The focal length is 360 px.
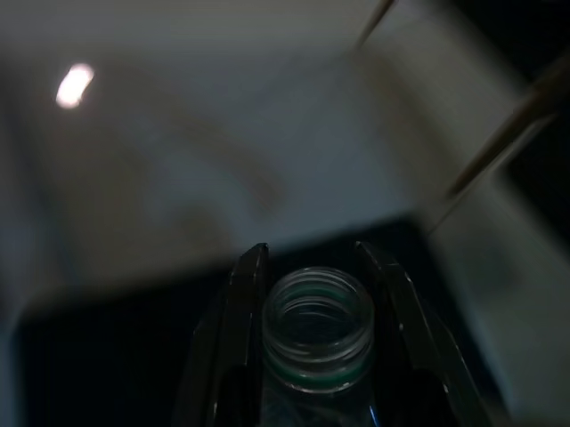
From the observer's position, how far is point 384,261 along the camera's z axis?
91 millimetres

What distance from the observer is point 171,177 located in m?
0.851

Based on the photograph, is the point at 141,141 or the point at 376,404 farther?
the point at 141,141

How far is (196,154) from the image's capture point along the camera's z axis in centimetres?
88.1

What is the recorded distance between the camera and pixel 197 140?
89.2 centimetres

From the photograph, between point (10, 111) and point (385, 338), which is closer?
point (385, 338)

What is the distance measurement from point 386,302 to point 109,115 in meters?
0.936

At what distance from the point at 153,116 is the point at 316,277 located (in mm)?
895

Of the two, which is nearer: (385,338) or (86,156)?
(385,338)

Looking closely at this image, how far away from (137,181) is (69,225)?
17.6cm

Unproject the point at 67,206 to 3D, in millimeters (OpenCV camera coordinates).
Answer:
(-503, -24, 807)

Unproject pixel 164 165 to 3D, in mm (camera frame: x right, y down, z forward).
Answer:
(-296, -125, 853)

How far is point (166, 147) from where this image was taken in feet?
2.841

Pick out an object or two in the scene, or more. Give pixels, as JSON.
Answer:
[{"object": "bottle", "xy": [319, 331]}]

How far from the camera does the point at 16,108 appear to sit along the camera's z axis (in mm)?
818

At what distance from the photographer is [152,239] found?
2.676 ft

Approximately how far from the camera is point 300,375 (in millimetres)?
79
